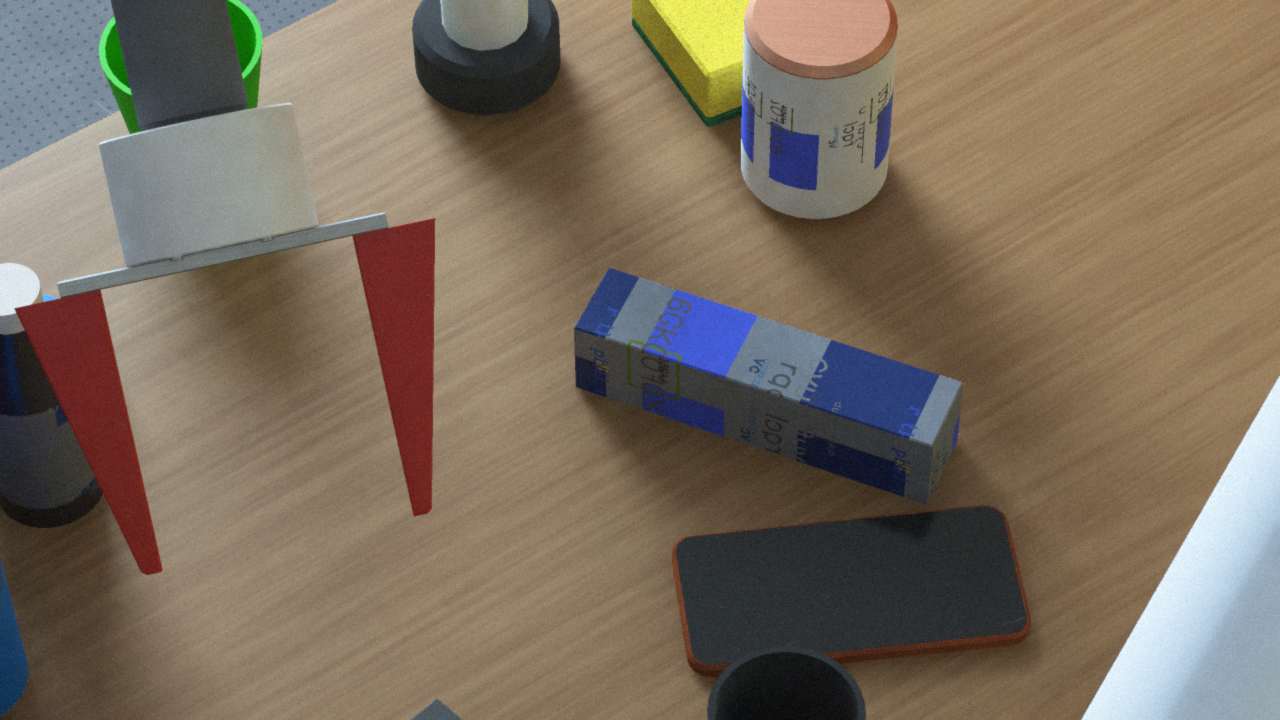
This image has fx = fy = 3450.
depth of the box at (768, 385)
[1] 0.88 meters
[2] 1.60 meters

2

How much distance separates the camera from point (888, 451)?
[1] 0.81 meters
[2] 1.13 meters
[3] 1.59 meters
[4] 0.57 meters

3

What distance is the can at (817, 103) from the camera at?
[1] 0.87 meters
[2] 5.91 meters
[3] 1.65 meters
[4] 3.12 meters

3

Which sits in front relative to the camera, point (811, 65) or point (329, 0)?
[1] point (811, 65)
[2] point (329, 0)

1

